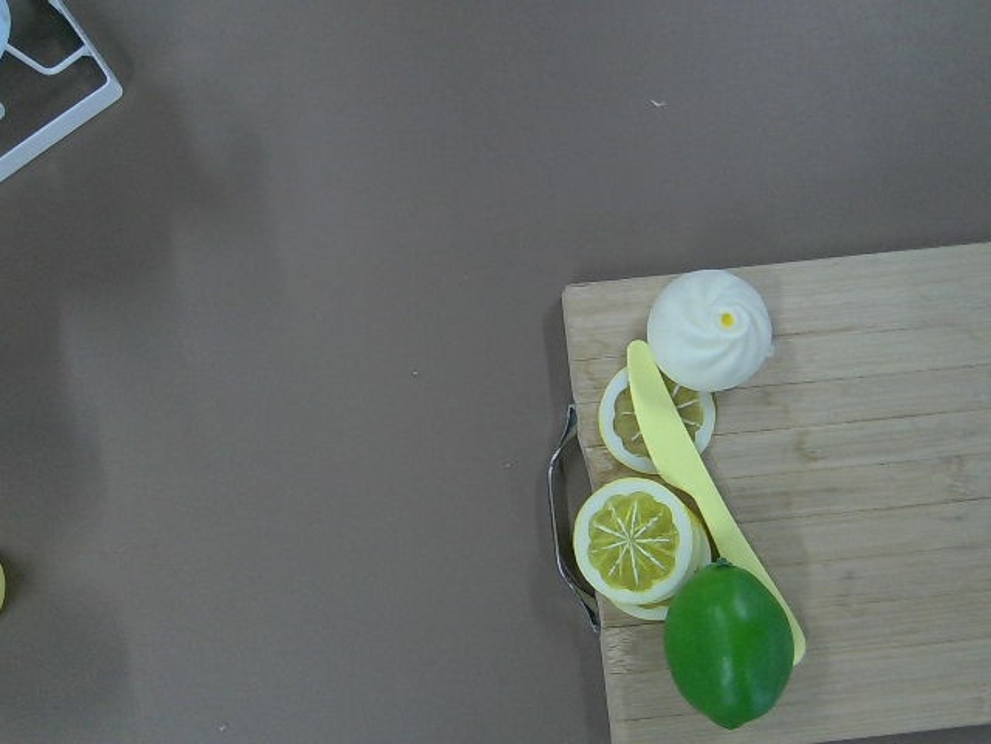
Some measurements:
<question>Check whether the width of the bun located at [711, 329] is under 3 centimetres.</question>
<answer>No.</answer>
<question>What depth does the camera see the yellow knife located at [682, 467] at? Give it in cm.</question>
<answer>36 centimetres from the camera.</answer>
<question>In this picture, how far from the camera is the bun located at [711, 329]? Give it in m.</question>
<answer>Roughly 0.33 metres from the viewpoint.</answer>
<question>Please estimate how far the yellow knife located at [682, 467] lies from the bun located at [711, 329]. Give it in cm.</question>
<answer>Around 7 centimetres, point to point.</answer>
